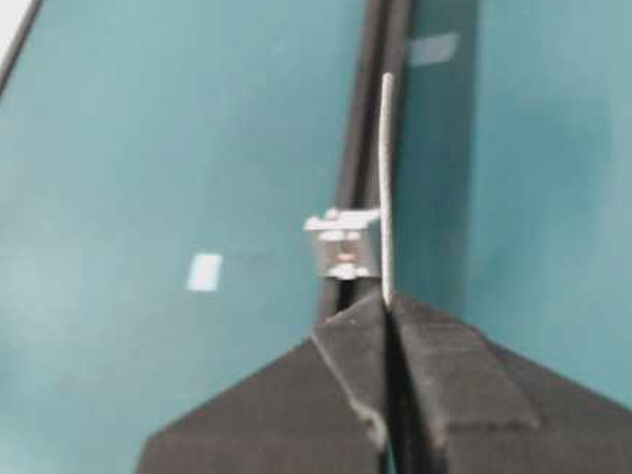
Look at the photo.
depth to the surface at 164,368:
35.4 centimeters
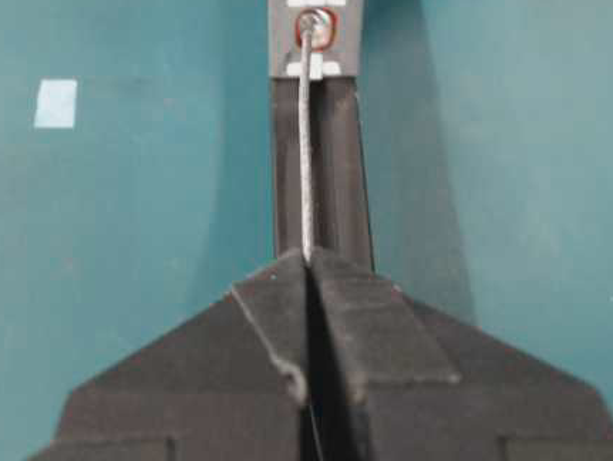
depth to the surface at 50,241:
23.1 centimeters
